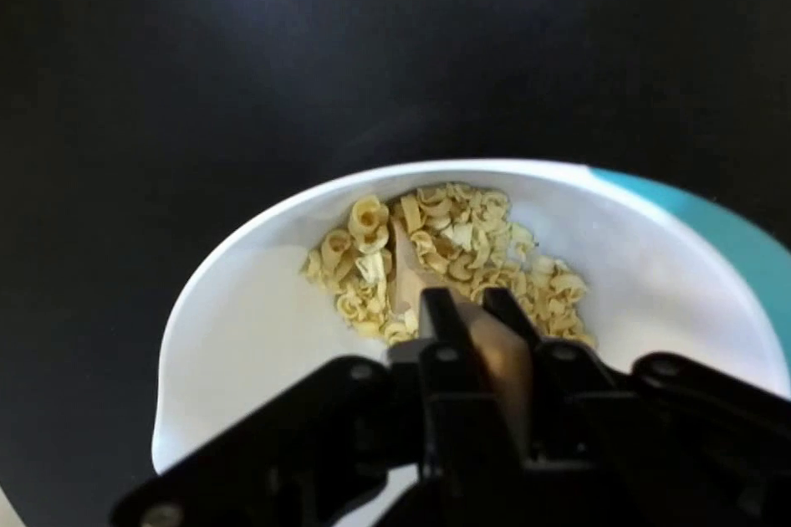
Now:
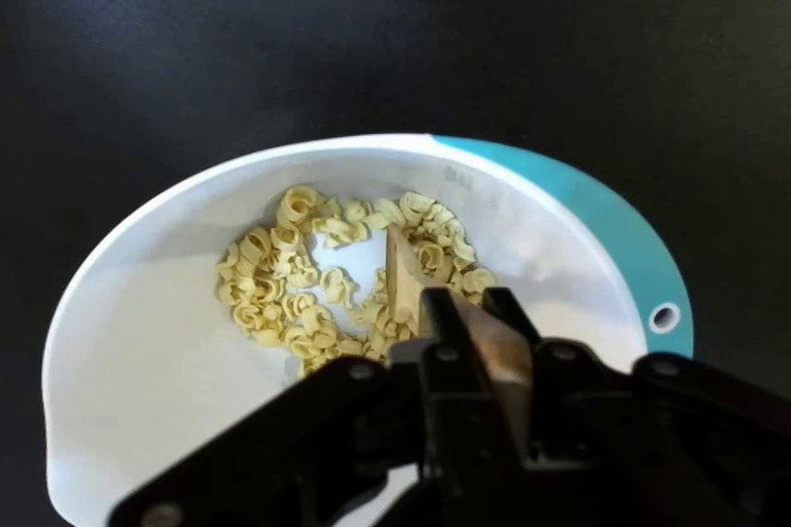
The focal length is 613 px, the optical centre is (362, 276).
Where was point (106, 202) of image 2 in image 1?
[229, 176]
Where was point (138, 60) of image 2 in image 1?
[277, 40]
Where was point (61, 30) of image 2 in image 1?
[207, 4]
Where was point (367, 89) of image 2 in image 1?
[508, 88]
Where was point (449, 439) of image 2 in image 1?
on the gripper
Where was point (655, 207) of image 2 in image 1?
out of view
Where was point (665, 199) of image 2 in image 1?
out of view
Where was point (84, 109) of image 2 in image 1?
[220, 83]
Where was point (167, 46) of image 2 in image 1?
[308, 28]
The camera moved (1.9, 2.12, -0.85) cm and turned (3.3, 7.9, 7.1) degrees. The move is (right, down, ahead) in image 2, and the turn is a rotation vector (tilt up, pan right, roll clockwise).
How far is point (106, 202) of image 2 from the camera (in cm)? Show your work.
In image 1: (229, 176)
Lens distortion: small
Without the rotation = (229, 176) rotated by (-3.3, -7.9, -7.1) degrees = (129, 232)
Shift in y = 232 − 202 = 30 px
Pixels from centre = 232 − 276 = -44 px
Depth = (focal length × move down − pixels from centre × move ahead) ÷ shift = (613 × 2.12 − (-44) × (-0.85)) ÷ 30 = (1299.56 − 37.4) ÷ 30 = 1262.16 ÷ 30 = 42.1 cm
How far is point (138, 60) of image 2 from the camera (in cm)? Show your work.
In image 1: (277, 40)
Lens distortion: small
Without the rotation = (277, 40) rotated by (-3.3, -7.9, -7.1) degrees = (164, 90)
Shift in y = 90 − 60 = 30 px
Pixels from centre = 90 − 276 = -186 px
Depth = (focal length × move down − pixels from centre × move ahead) ÷ shift = (613 × 2.12 − (-186) × (-0.85)) ÷ 30 = (1299.56 − 158.1) ÷ 30 = 1141.46 ÷ 30 = 38.0 cm
